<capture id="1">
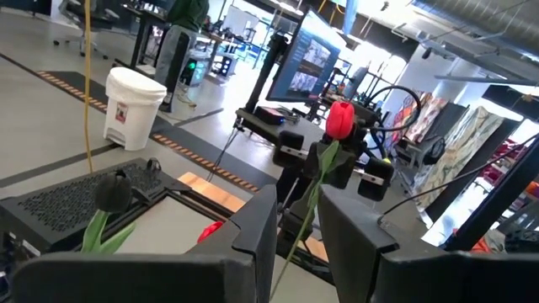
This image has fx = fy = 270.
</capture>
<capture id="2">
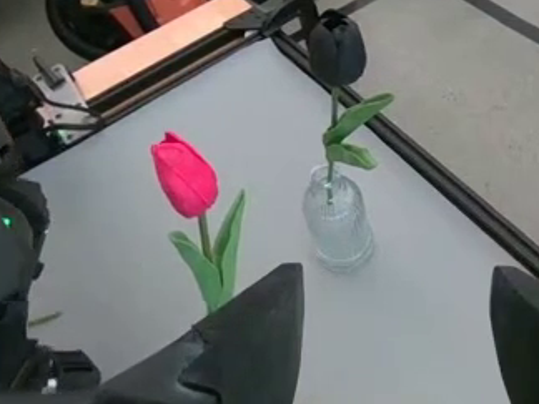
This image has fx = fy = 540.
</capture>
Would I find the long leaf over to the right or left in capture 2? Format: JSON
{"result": "right"}

